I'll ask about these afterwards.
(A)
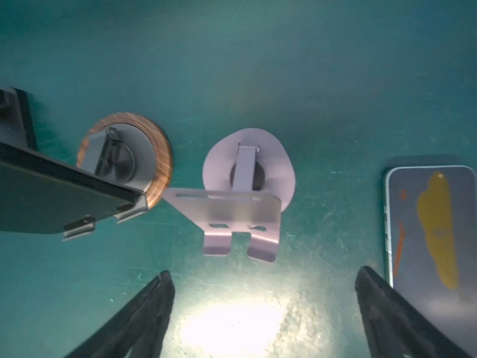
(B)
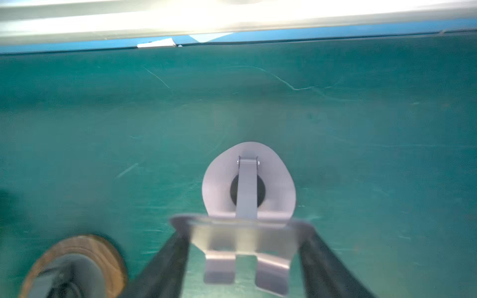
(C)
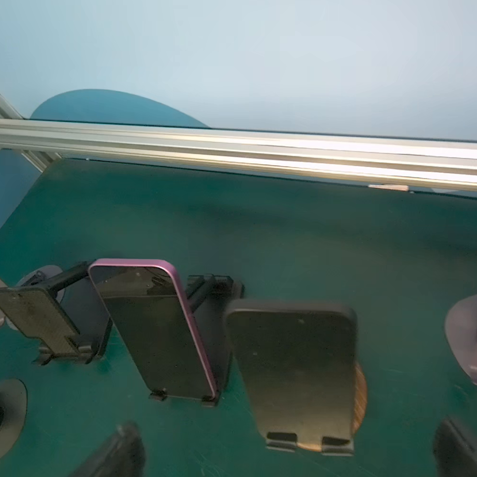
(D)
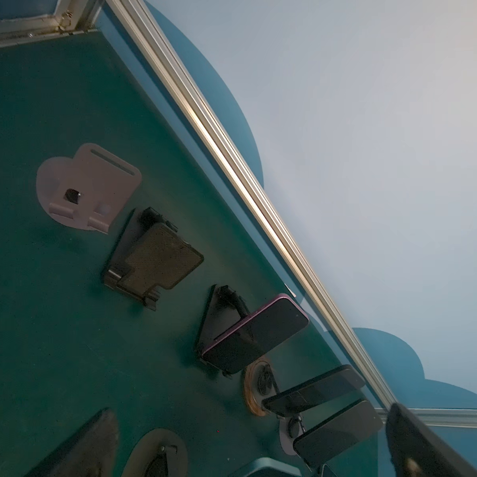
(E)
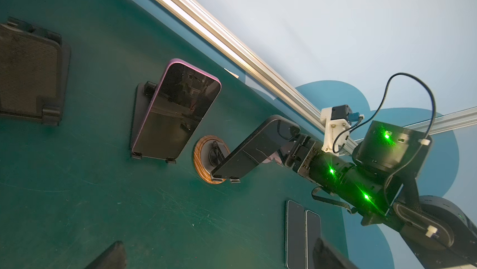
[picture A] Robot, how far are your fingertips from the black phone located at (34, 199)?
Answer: Approximately 127 mm
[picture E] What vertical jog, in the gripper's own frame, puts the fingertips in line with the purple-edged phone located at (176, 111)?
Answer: Up 12 mm
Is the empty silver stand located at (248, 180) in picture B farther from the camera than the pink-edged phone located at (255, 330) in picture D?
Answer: No
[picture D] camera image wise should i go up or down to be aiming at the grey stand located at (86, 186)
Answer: Up
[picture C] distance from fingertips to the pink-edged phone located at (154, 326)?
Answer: Approximately 201 mm
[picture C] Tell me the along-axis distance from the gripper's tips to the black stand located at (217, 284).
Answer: Approximately 248 mm
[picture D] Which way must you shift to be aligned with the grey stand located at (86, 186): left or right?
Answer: Left
